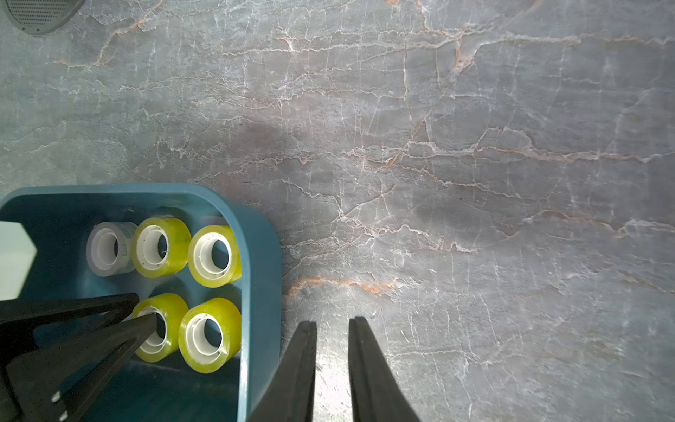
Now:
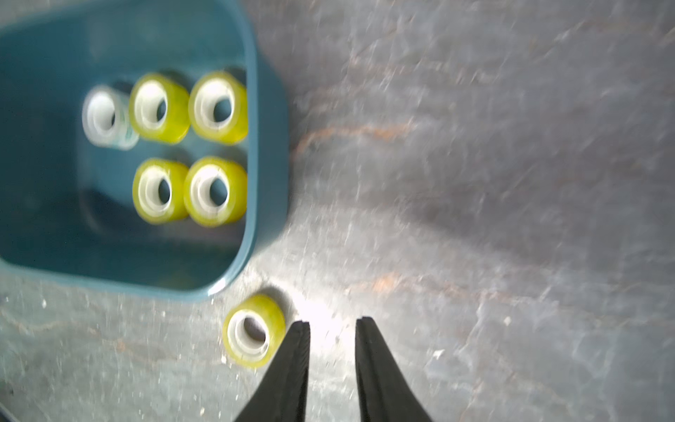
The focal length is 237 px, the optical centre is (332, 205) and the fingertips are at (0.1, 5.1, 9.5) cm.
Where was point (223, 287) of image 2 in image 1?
out of view
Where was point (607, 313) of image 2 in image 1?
out of view
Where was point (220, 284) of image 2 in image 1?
out of view
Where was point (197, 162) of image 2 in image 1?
[195, 308]
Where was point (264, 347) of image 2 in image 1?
out of view
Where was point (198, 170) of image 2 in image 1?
[195, 315]
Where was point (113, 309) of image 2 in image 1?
out of view
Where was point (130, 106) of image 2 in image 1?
[133, 244]
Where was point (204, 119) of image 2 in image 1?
[203, 265]
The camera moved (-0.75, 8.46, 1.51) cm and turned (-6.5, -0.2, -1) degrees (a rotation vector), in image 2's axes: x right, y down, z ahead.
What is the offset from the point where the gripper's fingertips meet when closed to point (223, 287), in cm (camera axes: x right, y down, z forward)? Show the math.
Same point in image 1: out of view, so can't triangulate
Depth by eye ≈ 12.7 cm
Right of the camera ≈ -5.9 cm
Down from the camera ≈ 4.1 cm
From the fingertips = (right, down, depth) - fingertips = (-5.9, 4.1, 12.7) - (0.1, 5.1, 9.5) = (-6.0, -1.0, 3.2) cm
Between the fingers? no
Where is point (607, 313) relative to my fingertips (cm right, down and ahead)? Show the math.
Same point in image 1: out of view, so can't triangulate
Depth by eye ≈ 13.7 cm
Right of the camera ≈ 16.0 cm
Down from the camera ≈ 5.8 cm
From the fingertips = (right, down, depth) - fingertips = (16.0, 5.8, 13.7) - (0.1, 5.1, 9.5) = (15.9, 0.7, 4.2) cm
Between the fingers? no
